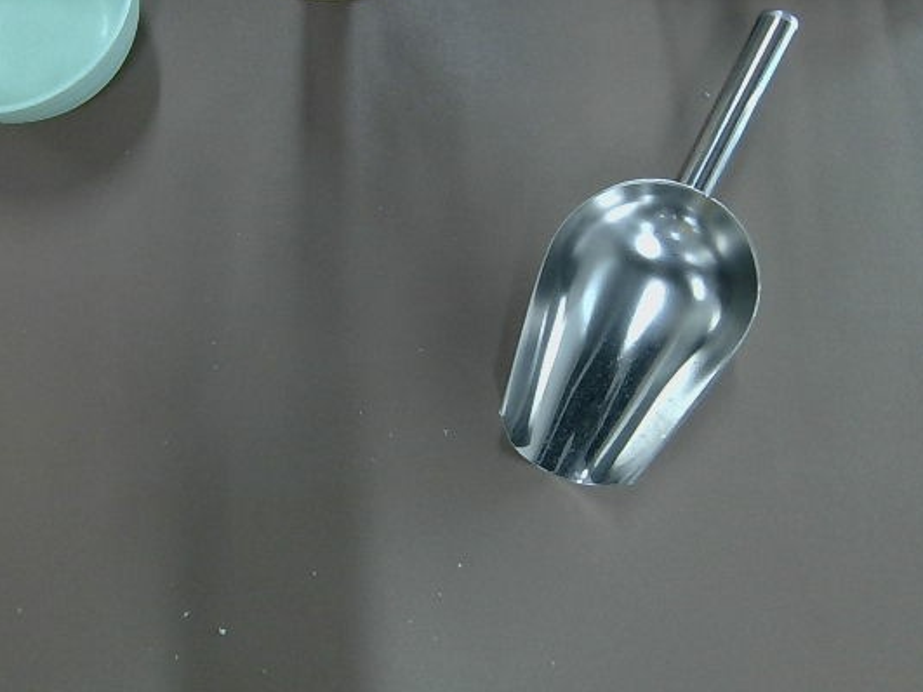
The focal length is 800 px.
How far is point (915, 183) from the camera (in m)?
0.411
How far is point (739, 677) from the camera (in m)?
0.372
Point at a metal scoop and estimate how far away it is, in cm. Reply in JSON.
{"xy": [644, 301], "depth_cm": 37.1}
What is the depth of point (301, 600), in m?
0.386
